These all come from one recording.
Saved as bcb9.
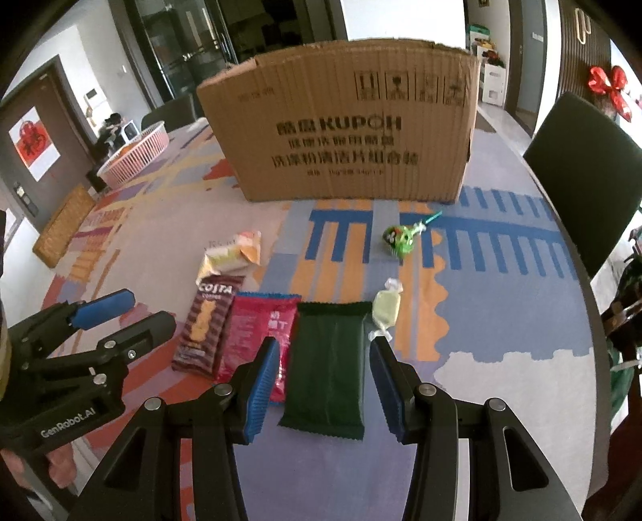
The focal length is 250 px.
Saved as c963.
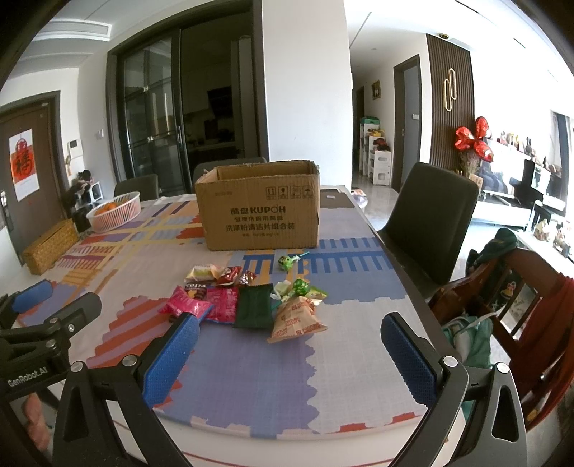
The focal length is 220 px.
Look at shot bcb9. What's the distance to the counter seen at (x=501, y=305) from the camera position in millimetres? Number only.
155

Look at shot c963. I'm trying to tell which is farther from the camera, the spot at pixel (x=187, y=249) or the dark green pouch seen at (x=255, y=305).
spot at pixel (x=187, y=249)

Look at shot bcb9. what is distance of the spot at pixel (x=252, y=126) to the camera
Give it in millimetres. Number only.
180

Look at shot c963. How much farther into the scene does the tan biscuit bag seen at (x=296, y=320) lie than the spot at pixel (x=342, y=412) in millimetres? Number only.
74

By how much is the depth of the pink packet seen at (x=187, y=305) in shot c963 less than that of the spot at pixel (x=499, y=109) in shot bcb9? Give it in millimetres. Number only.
1752

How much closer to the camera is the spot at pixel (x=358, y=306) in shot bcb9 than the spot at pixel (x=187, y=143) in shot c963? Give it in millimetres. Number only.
1409

